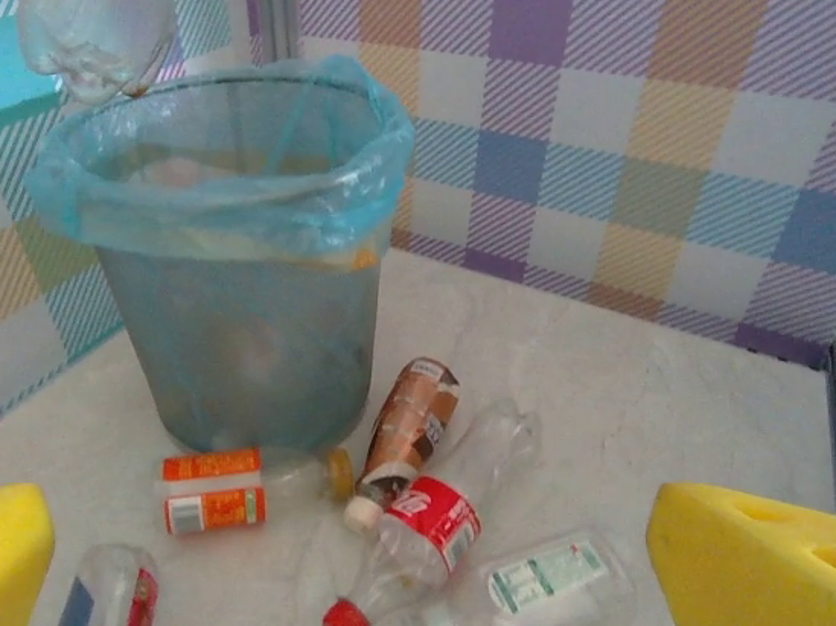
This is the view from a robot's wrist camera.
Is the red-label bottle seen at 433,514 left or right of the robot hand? right
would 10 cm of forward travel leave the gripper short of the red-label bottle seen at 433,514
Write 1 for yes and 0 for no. 1
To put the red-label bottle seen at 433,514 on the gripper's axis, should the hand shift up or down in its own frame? down
